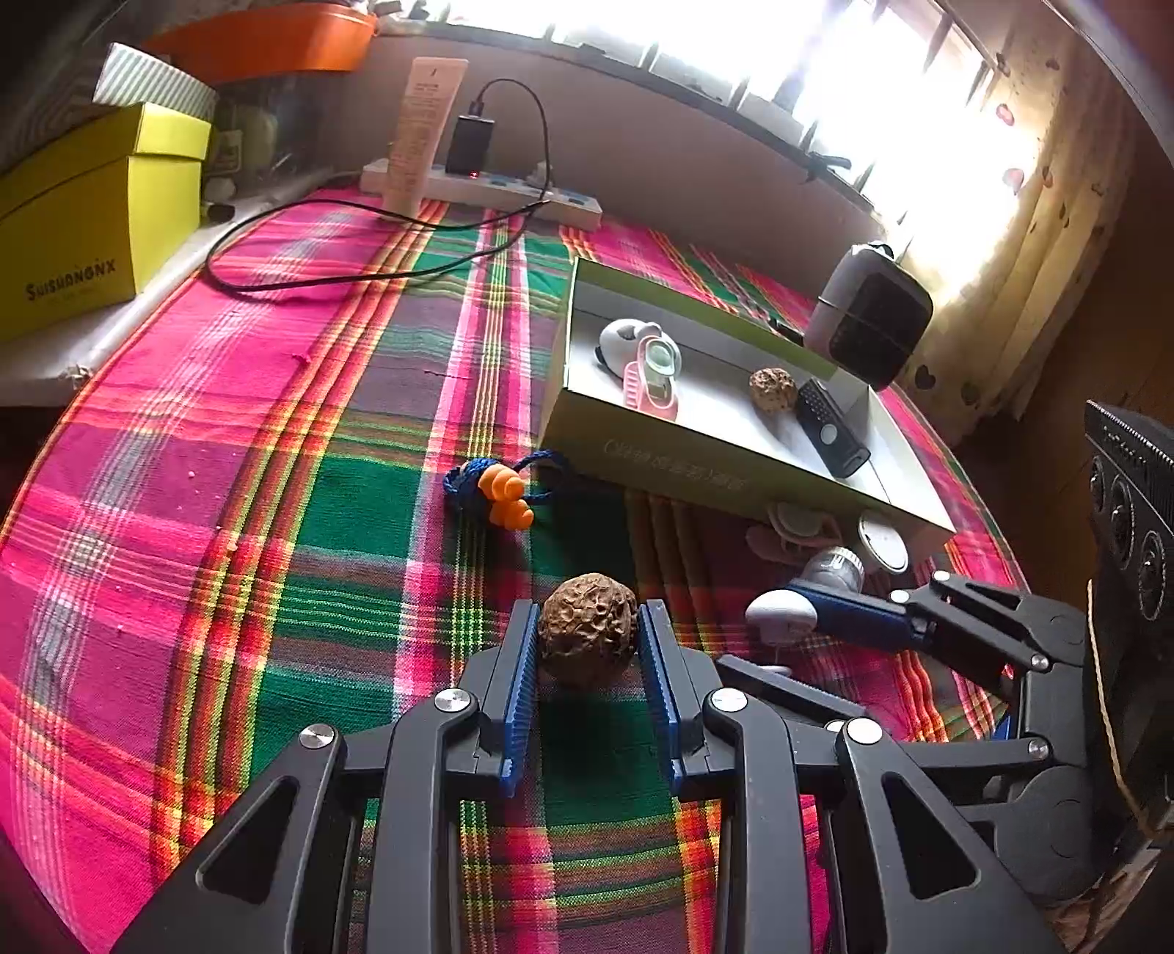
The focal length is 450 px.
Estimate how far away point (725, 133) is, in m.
0.46
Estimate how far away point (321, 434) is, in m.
0.14
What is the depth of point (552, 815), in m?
0.10
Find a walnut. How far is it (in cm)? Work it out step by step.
Location: (588, 617)
Edge pixels: (586, 574), (586, 687)
Size in the image = 687 - 574 = 113 px
Actual size ≈ 2.9 cm
Distance = focal length × actual size / size in the image = 450 × 2.9 / 113 = 11.5 cm
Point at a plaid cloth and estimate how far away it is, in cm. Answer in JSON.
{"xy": [234, 551], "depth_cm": 10.6}
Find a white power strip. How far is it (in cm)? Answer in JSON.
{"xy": [486, 190], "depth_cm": 36.2}
